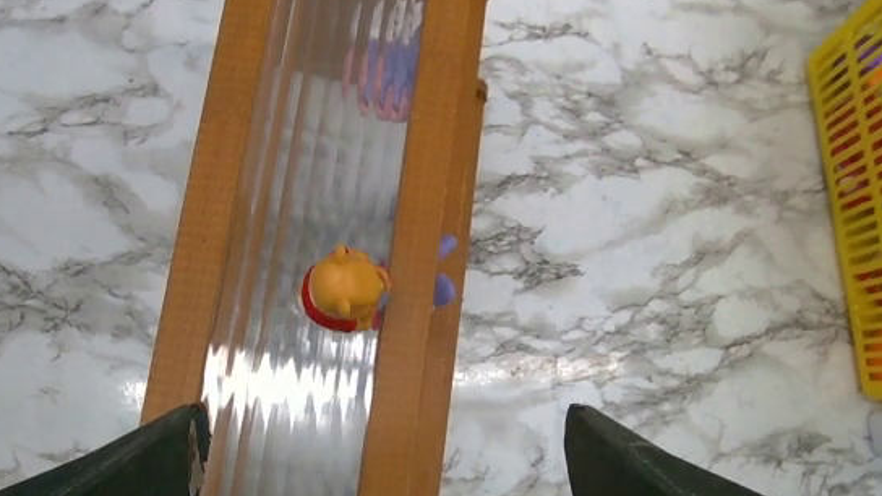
The span of the orange toy at (347,286) from edge to edge is 3.0 cm.
